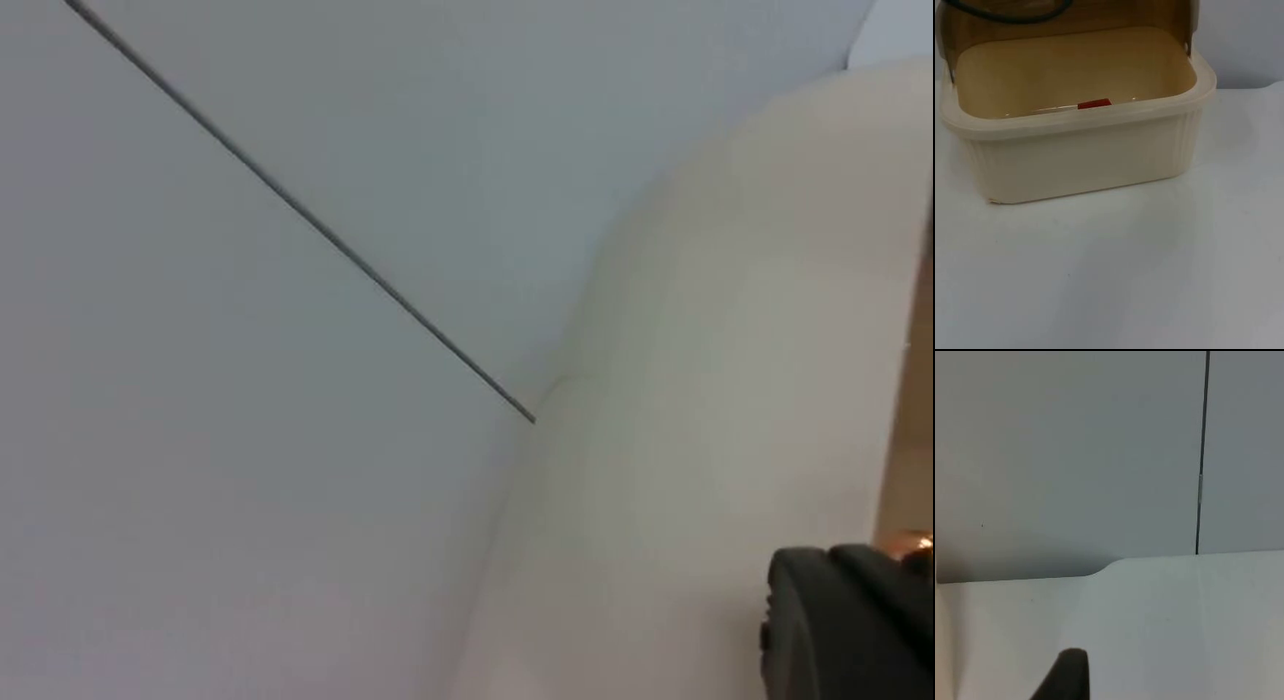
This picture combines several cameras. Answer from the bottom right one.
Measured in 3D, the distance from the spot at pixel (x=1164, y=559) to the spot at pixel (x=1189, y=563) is 37 millimeters.
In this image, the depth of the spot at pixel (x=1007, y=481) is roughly 635 millimeters.
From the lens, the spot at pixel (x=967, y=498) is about 655 millimeters away.
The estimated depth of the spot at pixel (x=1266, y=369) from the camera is 526 millimeters.
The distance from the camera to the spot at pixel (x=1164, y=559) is 723 millimeters.
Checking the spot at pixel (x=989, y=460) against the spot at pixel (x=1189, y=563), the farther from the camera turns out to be the spot at pixel (x=1189, y=563).
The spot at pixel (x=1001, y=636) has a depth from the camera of 645 millimeters.
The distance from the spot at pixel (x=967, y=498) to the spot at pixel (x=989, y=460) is 72 millimeters.
